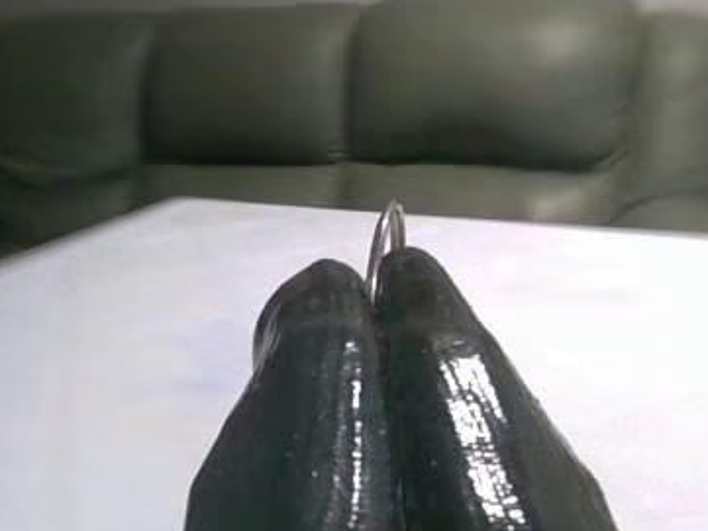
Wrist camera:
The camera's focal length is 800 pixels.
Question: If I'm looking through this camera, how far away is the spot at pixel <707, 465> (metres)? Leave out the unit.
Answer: 0.346

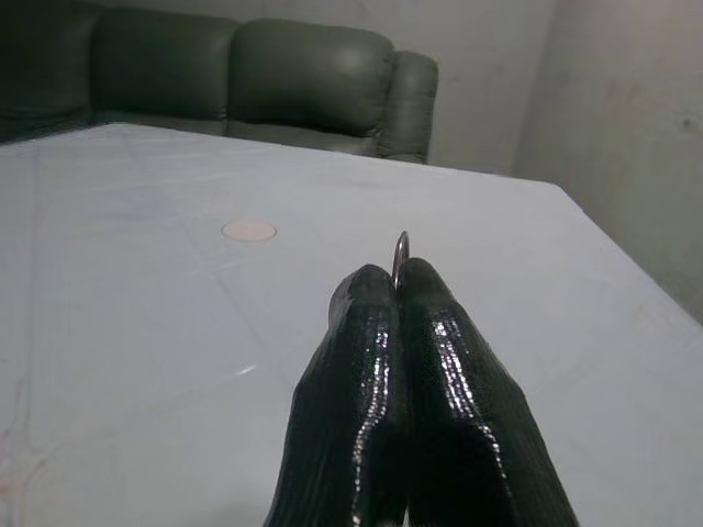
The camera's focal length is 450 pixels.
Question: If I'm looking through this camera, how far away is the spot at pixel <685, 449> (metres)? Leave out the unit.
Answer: 0.216

